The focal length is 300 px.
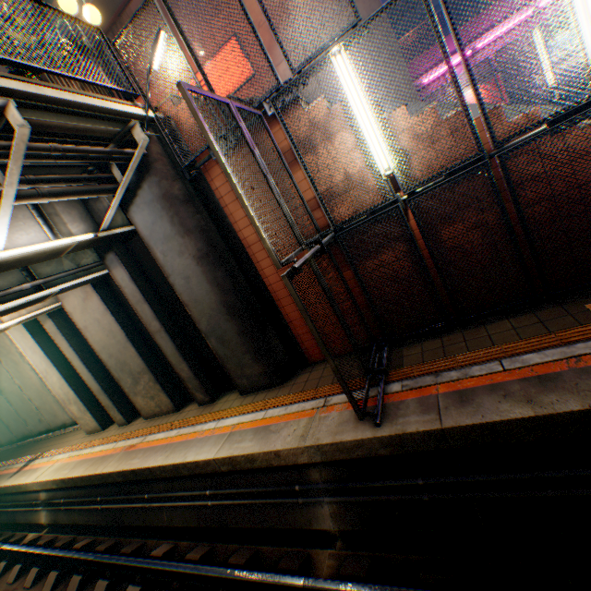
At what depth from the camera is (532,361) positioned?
3789 millimetres

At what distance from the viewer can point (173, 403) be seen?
27.3 ft

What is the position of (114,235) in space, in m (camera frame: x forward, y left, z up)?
(6.45, 3.94, 1.30)

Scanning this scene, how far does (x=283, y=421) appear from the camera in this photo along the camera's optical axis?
535 cm

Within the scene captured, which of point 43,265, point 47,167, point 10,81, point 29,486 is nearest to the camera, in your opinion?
point 10,81

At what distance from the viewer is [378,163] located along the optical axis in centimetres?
461

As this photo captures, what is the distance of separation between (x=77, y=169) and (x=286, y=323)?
5203mm

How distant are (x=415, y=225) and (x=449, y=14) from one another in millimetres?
2725

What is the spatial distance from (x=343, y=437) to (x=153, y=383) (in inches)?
243

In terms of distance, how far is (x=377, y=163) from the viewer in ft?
15.1

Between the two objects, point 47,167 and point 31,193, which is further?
point 47,167

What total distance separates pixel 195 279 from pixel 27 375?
1150 cm

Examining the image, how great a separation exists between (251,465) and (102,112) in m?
6.36

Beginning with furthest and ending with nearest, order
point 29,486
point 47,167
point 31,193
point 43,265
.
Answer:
point 29,486 > point 43,265 > point 47,167 > point 31,193

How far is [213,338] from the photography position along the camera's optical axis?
22.4 ft

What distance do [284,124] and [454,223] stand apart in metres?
3.25

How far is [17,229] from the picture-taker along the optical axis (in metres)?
4.95

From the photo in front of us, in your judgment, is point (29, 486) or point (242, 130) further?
point (29, 486)

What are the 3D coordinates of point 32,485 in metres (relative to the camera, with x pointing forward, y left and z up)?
(9.24, 8.22, -5.94)

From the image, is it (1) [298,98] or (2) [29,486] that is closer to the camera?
(1) [298,98]

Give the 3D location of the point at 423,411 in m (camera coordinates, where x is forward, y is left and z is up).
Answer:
(3.95, -1.71, -1.55)

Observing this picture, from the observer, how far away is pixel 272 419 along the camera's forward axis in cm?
558

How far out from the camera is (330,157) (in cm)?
486
